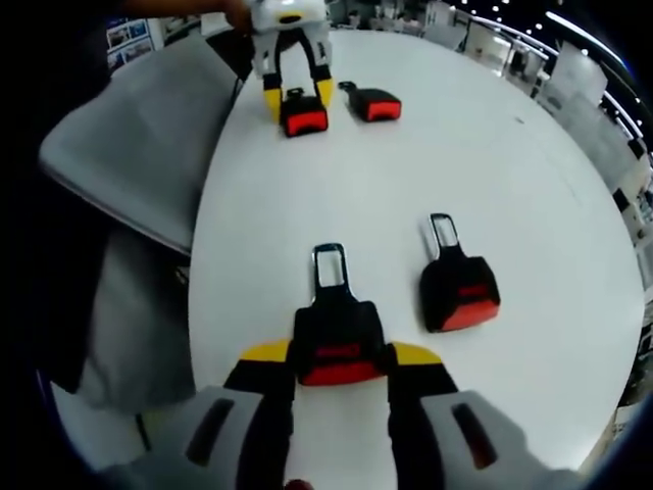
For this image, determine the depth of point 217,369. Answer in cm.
11.7 centimeters.
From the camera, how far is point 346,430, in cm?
10.0 centimeters.
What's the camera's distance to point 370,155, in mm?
200 millimeters.
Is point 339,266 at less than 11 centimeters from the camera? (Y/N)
N.
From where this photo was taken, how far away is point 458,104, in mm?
279 millimeters.
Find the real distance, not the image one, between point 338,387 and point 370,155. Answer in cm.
20.2 centimeters.
